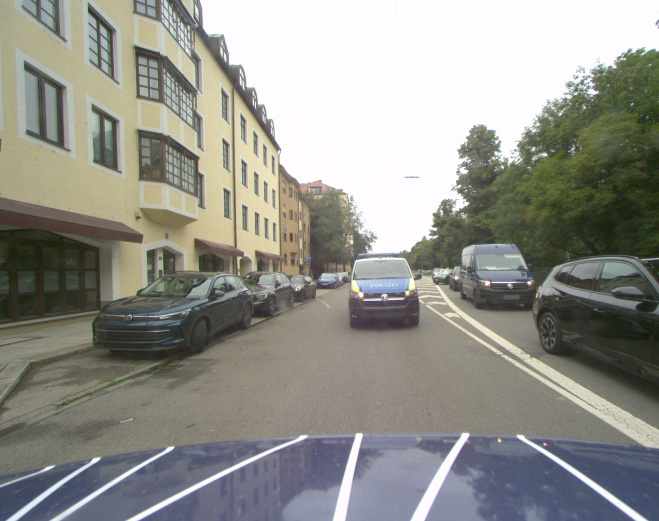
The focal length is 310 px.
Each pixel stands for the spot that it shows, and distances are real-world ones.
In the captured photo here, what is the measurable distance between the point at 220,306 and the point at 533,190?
63.6ft

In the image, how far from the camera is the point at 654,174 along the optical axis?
1436 cm

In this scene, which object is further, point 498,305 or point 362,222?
point 362,222

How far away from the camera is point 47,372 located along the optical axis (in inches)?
238

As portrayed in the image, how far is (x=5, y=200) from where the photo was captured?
843 cm

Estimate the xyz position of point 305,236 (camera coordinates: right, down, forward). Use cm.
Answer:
(-347, -362, 4932)

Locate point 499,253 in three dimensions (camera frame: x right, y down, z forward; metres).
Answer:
(6.67, -0.26, 11.70)

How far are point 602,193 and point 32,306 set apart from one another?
2384cm

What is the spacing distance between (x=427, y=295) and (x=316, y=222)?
46.1 metres

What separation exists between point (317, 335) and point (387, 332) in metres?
1.85

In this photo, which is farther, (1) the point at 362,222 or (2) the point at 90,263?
(1) the point at 362,222

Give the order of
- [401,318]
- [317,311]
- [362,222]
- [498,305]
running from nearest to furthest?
1. [401,318]
2. [498,305]
3. [317,311]
4. [362,222]

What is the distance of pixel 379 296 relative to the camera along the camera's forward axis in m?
7.87

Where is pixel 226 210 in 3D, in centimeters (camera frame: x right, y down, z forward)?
(-671, -323, 2180)

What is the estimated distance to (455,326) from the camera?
28.0 ft

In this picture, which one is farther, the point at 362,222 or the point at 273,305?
the point at 362,222

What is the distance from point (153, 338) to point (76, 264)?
7.68 meters

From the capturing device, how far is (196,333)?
253 inches

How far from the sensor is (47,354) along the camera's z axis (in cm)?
693

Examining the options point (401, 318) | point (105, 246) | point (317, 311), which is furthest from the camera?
point (317, 311)

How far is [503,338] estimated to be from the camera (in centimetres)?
692

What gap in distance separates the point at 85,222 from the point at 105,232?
0.60 metres

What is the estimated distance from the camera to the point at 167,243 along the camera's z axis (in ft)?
48.4
